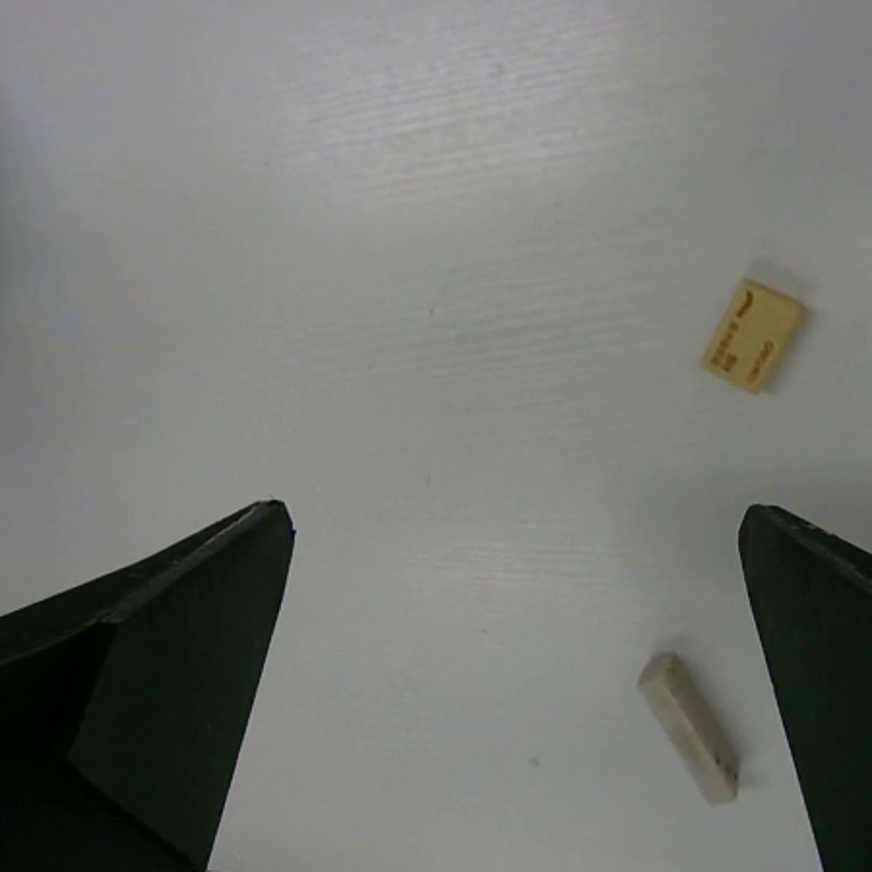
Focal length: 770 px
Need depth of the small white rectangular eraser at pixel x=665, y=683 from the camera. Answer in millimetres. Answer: 285 mm
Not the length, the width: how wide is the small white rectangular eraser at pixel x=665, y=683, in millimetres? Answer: 18 mm
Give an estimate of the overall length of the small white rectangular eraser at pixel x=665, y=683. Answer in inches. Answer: 2.2 in
